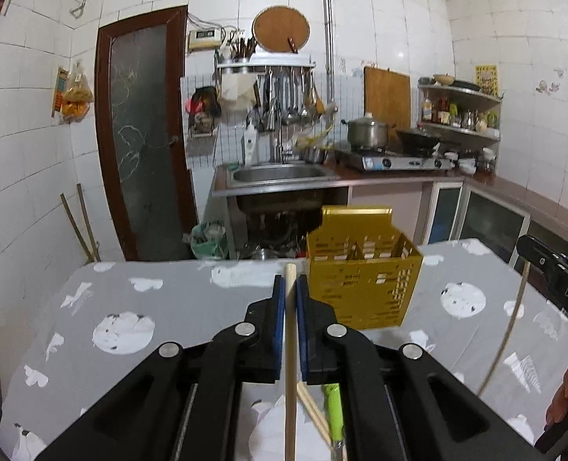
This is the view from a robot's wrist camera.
Prompt: Would you say the long pale wooden chopstick at (290, 386) or the green-handled utensil at (334, 409) is farther from the camera?
Response: green-handled utensil

Prompt: How far does the yellow perforated plastic utensil holder at (363, 287) lie from the point of view of this shot? Use millimeters.
Response: 293

Prompt: Which of the spot at pixel (146, 80) and the grey patterned tablecloth at (164, 307) is at the greater distance from the camera?
Response: spot at pixel (146, 80)

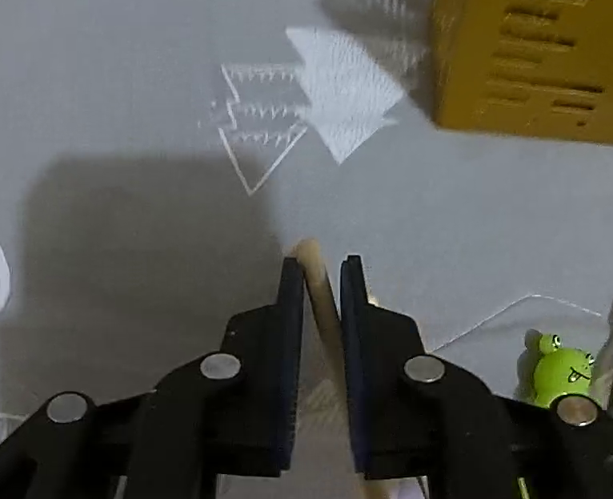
Prompt: Would you say the spot at pixel (74, 401) or the table at (129, 90) is farther from the camera?
Response: table at (129, 90)

Prompt: How far does the spot at pixel (134, 419) lie from the point of view of this shot? Use millimeters.
Response: 74

Prompt: Which of the spot at pixel (526, 361) and the spot at pixel (139, 245) is at the greater distance from the camera?
Response: spot at pixel (139, 245)

